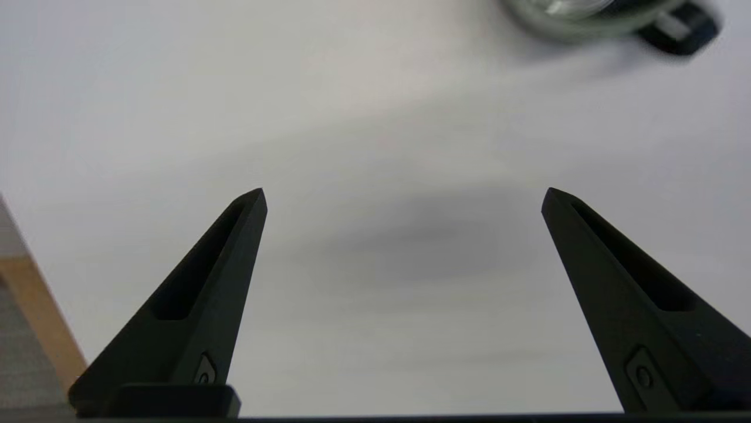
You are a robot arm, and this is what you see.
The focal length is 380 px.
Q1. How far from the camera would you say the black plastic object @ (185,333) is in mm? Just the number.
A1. 71

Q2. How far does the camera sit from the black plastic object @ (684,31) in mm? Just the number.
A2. 144

